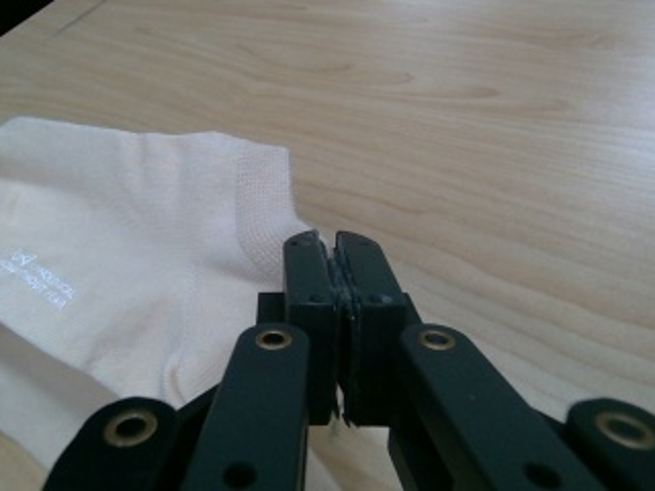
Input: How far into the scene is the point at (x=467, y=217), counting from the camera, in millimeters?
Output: 204 millimeters
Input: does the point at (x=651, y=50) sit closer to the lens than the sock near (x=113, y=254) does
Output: no
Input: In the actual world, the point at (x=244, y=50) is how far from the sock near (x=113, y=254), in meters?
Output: 0.237 meters
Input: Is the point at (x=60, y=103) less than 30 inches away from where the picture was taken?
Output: yes
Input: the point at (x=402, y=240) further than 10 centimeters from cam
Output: yes
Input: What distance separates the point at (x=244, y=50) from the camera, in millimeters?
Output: 324 millimeters
